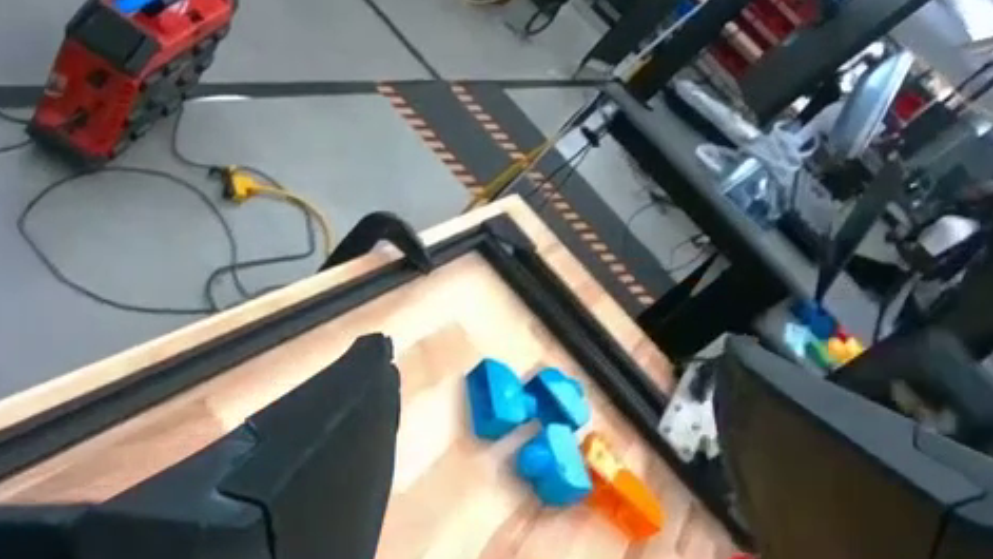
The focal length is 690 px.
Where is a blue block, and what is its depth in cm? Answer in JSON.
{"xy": [549, 463], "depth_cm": 57.9}
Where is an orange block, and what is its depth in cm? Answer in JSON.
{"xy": [620, 500], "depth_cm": 61.4}
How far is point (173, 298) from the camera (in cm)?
150.2
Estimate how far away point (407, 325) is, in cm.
62.1
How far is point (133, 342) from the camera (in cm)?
137.2
